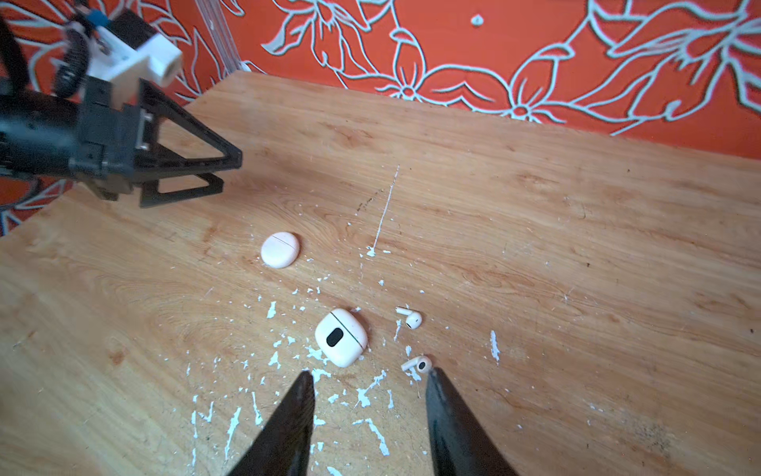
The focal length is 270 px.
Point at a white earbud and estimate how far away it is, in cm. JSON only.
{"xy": [421, 362], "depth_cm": 27.0}
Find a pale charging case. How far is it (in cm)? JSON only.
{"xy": [339, 333], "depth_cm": 28.0}
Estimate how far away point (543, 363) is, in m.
0.273
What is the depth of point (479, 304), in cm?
31.3
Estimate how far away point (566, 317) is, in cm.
29.8
